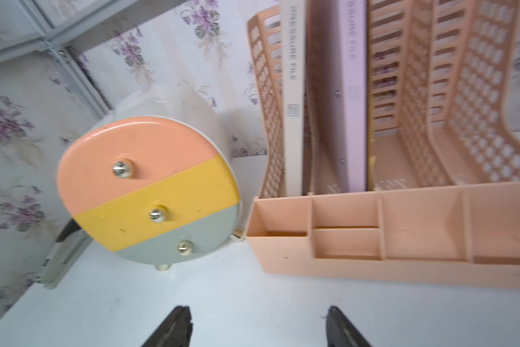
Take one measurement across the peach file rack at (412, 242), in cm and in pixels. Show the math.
True size ≈ 10.5 cm
Edge pixels: (404, 189), (404, 281)
Size in pixels = 281 - 189 = 92 px
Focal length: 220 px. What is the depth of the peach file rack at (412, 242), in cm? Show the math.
Depth = focal length * true size / size in pixels = 220 * 10.5 / 92 = 25.1 cm
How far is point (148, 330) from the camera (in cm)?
34.1
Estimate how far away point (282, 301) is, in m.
0.308
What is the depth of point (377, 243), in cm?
27.7
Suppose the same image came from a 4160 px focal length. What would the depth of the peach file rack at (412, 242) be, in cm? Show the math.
Depth = focal length * true size / size in pixels = 4160 * 10.5 / 92 = 474.8 cm
